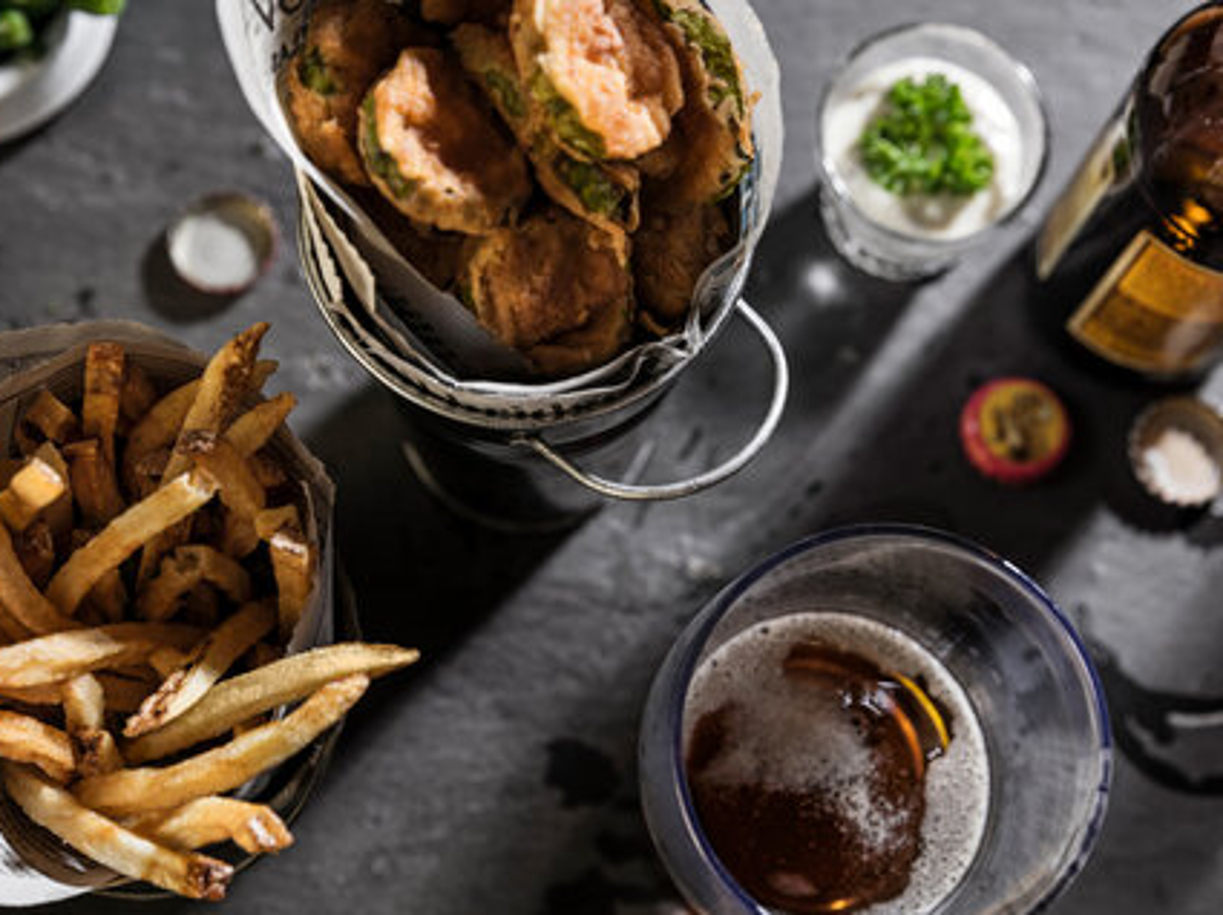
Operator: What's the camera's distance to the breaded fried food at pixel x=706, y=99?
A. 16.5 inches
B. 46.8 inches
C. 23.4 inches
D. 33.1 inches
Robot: A
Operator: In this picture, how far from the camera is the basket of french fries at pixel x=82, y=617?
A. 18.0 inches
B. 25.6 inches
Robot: A
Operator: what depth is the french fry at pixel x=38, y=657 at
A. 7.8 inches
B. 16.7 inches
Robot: B
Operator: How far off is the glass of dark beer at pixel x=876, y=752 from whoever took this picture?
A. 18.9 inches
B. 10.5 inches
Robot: A
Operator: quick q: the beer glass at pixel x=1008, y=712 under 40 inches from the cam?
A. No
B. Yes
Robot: B
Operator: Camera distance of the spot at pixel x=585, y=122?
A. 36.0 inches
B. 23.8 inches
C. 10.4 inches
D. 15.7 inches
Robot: D
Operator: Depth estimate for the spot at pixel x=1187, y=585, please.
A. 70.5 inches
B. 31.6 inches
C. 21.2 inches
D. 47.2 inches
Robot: C
